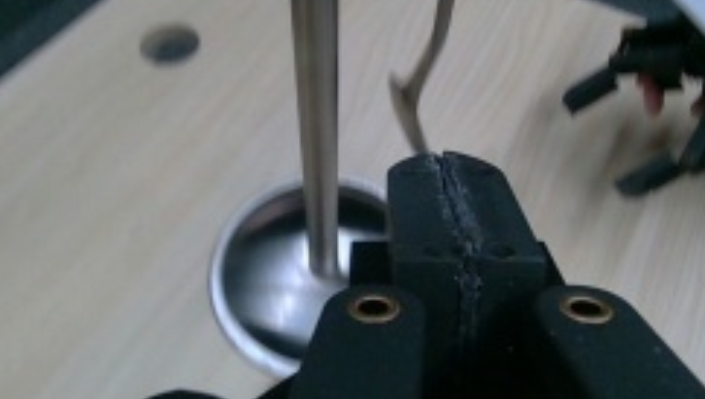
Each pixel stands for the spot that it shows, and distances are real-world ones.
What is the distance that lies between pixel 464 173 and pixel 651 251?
0.378 m

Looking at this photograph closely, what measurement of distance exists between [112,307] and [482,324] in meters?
0.368

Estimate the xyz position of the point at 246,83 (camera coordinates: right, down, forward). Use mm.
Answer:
(-85, -94, 511)

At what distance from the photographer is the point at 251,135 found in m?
0.482

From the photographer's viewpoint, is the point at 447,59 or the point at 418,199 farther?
the point at 447,59

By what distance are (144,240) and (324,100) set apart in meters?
0.215

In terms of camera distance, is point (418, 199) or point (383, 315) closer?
point (383, 315)

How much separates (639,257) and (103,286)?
35.7 centimetres

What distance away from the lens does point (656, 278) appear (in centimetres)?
42.1

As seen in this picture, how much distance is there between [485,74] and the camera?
522 millimetres

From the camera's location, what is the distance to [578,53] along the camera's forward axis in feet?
1.757

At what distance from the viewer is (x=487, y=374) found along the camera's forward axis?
82mm

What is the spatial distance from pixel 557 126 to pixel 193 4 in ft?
1.089

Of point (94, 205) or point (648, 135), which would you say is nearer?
point (94, 205)

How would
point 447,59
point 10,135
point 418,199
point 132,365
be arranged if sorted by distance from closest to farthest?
1. point 418,199
2. point 132,365
3. point 10,135
4. point 447,59

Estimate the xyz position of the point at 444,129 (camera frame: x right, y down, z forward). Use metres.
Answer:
(0.072, -0.055, 0.490)

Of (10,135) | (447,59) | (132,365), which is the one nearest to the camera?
(132,365)

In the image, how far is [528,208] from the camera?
45.2 centimetres

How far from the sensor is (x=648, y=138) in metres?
0.487

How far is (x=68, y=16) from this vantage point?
1515 mm

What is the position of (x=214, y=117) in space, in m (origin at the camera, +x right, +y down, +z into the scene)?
(-0.106, -0.063, 0.490)

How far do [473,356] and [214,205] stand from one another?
38.3 centimetres

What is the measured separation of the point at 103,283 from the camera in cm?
41.4
